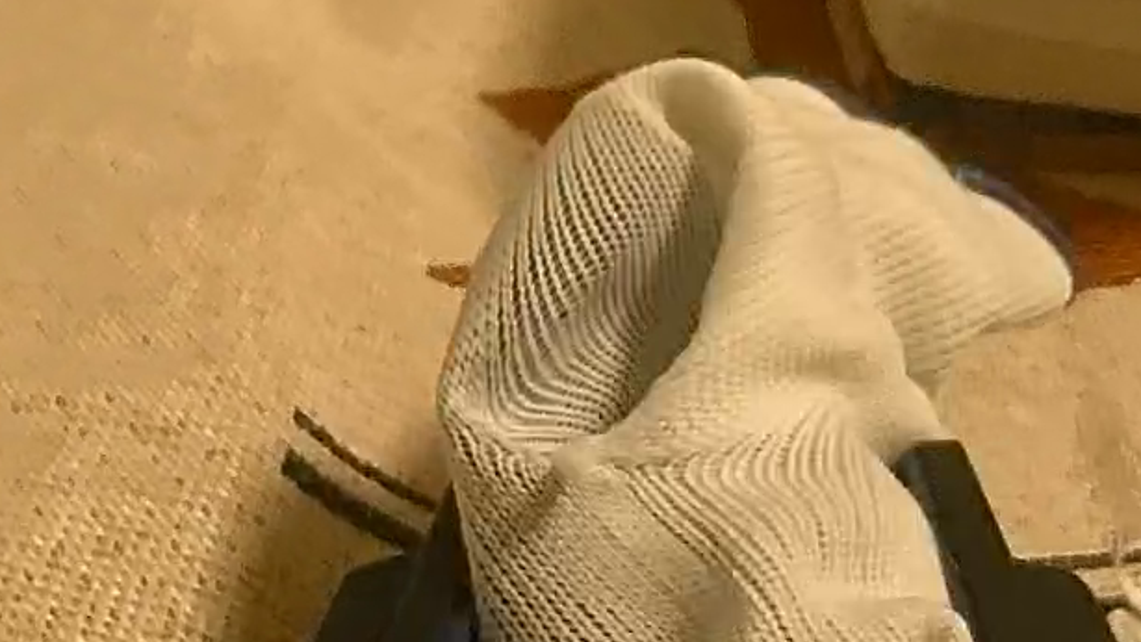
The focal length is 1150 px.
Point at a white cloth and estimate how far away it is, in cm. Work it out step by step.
Position in the image: (722, 295)
Edges: (449, 446), (934, 547)
Apparent span = sqrt((934 - 449)^2 + (547 - 446)^2) = 495 px
Real span: about 4.2 cm
Distance = focal length * real span / apparent span = 1150 * 4.2 / 495 = 9.8 cm
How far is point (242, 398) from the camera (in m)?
0.161
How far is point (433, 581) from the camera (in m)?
0.091
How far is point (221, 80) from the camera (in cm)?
23.5
